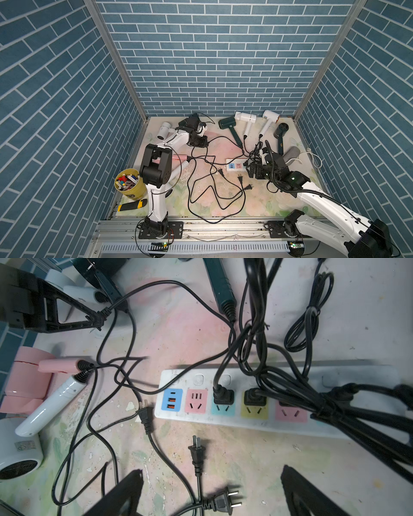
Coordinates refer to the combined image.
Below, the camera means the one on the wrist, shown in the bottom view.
The lateral correction needed for the power strip at (279,424) is to the right.
Measured from the camera, the power strip at (279,424) is 17.7 cm away.
